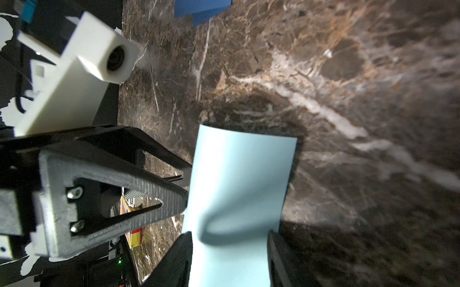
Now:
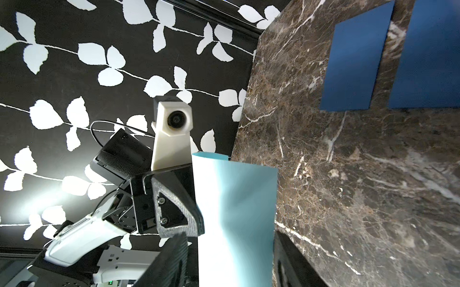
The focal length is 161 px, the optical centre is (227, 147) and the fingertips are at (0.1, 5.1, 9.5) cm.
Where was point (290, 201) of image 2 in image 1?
[168, 168]
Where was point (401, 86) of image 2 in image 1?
out of view
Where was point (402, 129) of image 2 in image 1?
[266, 23]
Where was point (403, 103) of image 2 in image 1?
out of view
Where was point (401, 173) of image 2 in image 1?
[266, 93]
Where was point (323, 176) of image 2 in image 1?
[194, 124]
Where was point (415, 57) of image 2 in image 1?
out of view
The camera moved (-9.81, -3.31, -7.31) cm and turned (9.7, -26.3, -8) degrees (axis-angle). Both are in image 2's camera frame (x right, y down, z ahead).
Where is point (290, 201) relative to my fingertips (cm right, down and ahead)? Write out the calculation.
Same point in image 1: (168, 168)
Lens distortion: small
Corrected for the turn = (168, 168) rotated by (-9.7, 26.3, 8) degrees = (240, 192)
Shift in x = 240 - 290 = -50 px
Pixels from centre = 240 - 227 = 13 px
Depth = (focal length * move right - pixels from centre * move ahead) / shift = (161 * (-9.81) - 13 * (-7.31)) / (-50) = (-1579.41 - (-95.03)) / (-50) = -1484.38 / (-50) = 29.7 cm
Right of the camera: about 11.6 cm
Down from the camera: about 9.3 cm
From the fingertips = (right, down, depth) - fingertips = (11.6, 9.3, 29.7) - (0.1, 5.1, 9.5) = (11.5, 4.2, 20.2) cm
Between the fingers? no
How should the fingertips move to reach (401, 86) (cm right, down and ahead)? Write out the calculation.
Same point in image 1: out of view, so can't triangulate
Depth: about 16.1 cm
Right of the camera: about 17.4 cm
Down from the camera: about -5.7 cm
From the fingertips = (right, down, depth) - fingertips = (17.4, -5.7, 16.1) - (0.1, 5.1, 9.5) = (17.3, -10.8, 6.6) cm
Between the fingers? no
